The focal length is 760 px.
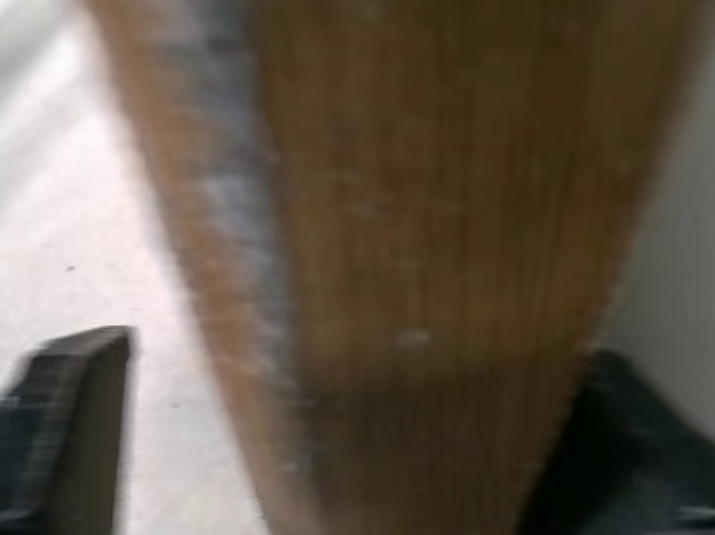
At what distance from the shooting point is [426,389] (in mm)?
67

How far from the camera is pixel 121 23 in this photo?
6.1 cm

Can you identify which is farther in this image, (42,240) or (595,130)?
(42,240)

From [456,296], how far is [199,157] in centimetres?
2.5

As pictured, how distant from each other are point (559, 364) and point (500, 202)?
0.053 ft

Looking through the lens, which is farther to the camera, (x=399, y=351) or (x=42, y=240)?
(x=42, y=240)

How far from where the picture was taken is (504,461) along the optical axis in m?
0.075

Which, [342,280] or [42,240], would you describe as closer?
[342,280]

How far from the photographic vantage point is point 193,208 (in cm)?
6.8

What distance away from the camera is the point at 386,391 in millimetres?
67

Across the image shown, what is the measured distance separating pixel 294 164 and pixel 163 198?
0.016 meters

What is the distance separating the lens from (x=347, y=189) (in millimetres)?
63

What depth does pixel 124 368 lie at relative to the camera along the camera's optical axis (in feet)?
0.335

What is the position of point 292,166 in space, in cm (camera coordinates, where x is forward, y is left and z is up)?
(6.2, 0.5, 0.8)

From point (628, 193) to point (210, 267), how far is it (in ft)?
0.121

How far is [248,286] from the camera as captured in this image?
6.8 cm

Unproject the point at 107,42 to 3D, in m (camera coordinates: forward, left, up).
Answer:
(0.063, 0.021, 0.019)

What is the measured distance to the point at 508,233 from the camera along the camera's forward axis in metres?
0.066

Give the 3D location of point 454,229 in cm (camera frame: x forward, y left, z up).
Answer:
(6.5, -0.8, 0.3)

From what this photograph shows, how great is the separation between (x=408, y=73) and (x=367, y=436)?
3.2 centimetres

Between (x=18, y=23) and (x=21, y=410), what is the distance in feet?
0.807
